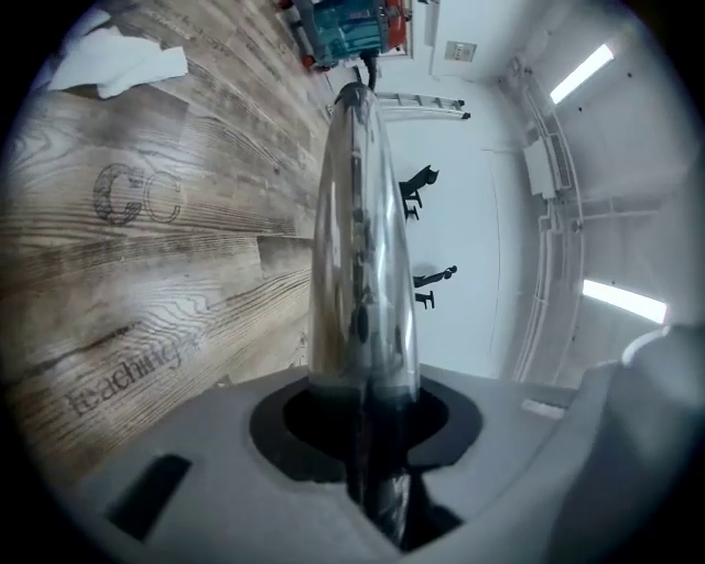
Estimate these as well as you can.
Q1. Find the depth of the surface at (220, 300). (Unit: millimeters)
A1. 195 mm

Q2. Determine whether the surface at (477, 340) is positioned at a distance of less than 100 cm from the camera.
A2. no

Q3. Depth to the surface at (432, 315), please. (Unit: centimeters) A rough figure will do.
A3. 275 cm

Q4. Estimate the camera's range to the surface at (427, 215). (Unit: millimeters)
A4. 2439 mm

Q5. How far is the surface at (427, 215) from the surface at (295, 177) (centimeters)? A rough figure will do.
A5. 253 cm

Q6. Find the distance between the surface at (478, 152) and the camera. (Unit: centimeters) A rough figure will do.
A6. 203 cm

